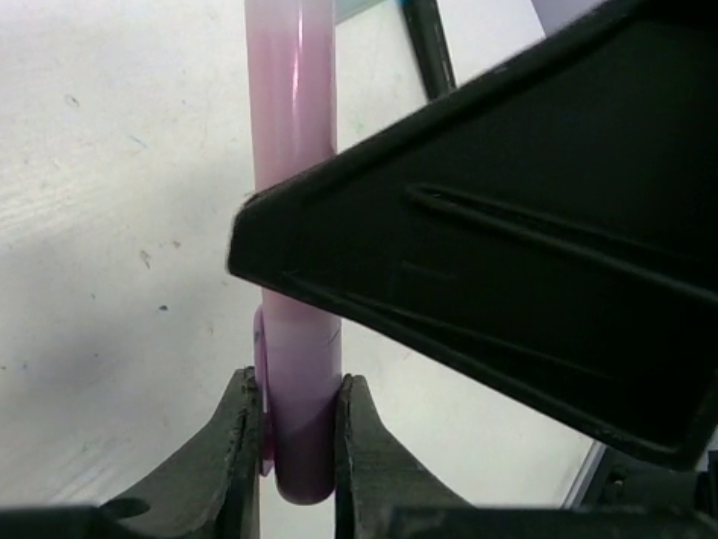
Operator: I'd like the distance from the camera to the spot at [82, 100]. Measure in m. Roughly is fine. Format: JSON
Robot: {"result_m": 0.23}
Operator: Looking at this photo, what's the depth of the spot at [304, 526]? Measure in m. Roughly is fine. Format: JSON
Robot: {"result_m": 0.25}
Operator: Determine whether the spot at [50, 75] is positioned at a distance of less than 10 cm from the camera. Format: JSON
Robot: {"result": false}
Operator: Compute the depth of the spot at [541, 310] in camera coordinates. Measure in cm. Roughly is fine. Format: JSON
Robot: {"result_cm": 9}
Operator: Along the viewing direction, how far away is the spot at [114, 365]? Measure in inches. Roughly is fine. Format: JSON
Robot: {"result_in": 8}
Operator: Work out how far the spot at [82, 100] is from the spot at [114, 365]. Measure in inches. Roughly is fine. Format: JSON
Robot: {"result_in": 4}
